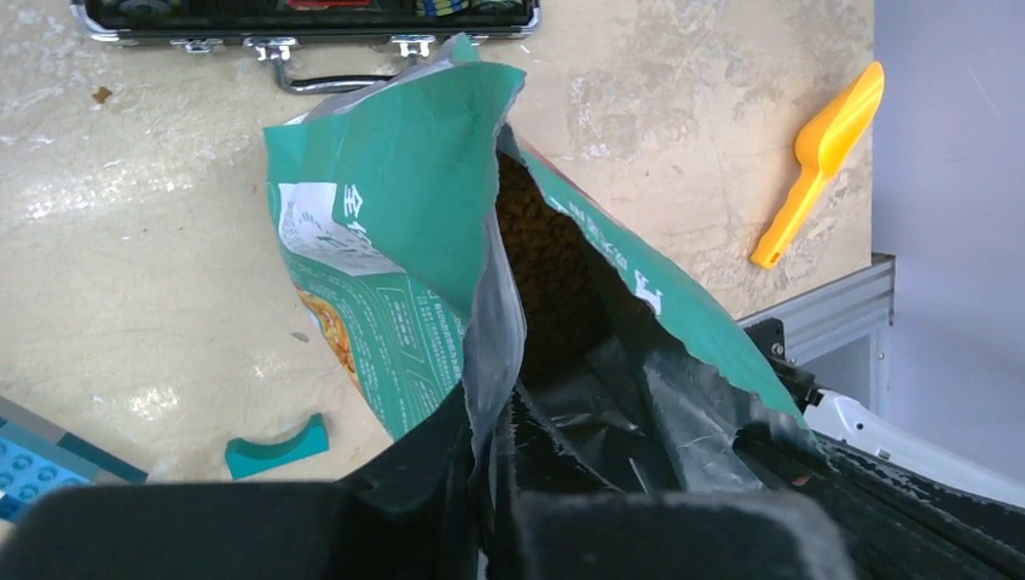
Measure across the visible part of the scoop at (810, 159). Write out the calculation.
Actual span ≈ 5.2 cm
Edges: (793, 148), (835, 175)
Apparent span = √((835 − 793)² + (175 − 148)²) = 50 px
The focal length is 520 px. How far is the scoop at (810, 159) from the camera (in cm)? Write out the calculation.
Depth = focal length × actual span / apparent span = 520 × 5.2 / 50 = 54.1 cm
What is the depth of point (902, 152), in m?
0.613
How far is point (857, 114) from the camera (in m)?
0.526
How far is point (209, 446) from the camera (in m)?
0.420
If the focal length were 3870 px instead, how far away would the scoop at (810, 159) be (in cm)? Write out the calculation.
Depth = focal length × actual span / apparent span = 3870 × 5.2 / 50 = 402.5 cm
